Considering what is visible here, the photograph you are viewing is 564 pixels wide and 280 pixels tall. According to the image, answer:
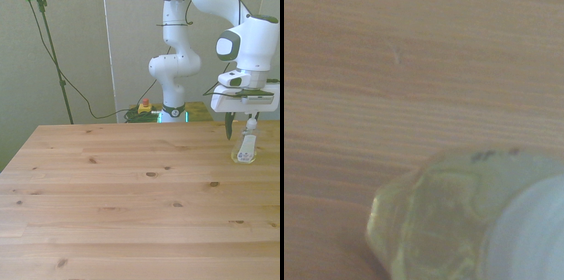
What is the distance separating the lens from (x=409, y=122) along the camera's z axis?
21.6 cm

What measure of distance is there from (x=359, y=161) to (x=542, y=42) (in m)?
0.088

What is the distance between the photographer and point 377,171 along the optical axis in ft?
0.698

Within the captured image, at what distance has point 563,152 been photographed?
0.710 feet

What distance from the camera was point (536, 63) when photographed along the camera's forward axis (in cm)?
22.2

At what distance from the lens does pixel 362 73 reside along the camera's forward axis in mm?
218

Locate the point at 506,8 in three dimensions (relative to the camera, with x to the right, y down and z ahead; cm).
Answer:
(3.3, -5.4, 22.4)

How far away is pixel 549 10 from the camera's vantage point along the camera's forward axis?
224 millimetres

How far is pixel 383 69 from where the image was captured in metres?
0.218

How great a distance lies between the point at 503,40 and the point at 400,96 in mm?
48

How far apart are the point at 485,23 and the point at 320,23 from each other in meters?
0.066

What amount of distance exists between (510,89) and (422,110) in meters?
0.036

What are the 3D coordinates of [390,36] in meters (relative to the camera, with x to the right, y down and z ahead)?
(-0.013, -0.041, 0.221)

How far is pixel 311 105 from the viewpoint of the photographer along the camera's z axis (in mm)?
215

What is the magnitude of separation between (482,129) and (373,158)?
0.146ft

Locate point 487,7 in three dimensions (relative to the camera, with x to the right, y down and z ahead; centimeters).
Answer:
(2.6, -5.4, 22.4)

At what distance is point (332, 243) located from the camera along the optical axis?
20.9cm

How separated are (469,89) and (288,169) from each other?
0.076 m
